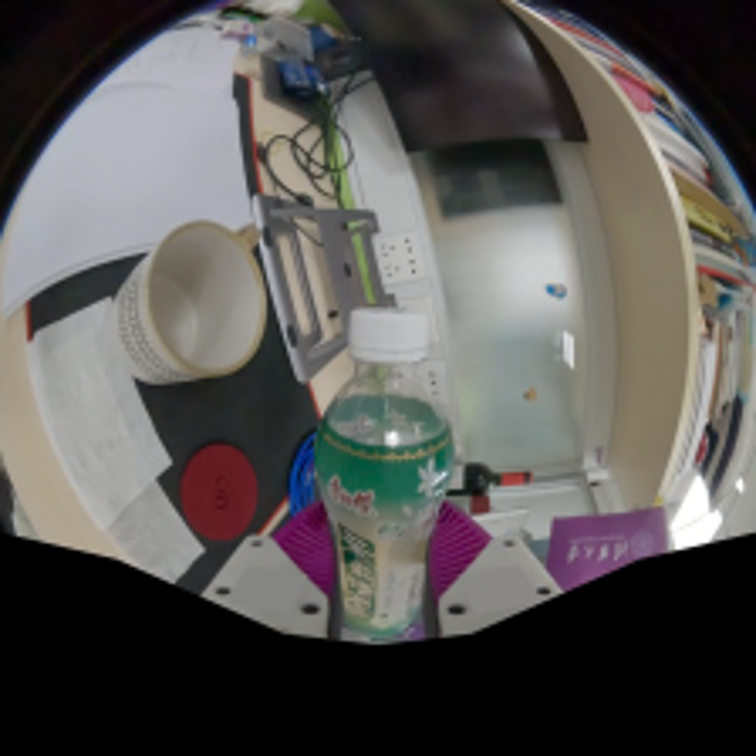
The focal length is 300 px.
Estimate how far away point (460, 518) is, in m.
0.12
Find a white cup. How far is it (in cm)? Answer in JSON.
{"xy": [194, 308], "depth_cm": 19.1}
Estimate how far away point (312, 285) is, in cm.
37.5
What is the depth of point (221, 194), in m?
0.22
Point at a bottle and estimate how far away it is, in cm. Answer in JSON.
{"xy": [383, 453], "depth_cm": 9.0}
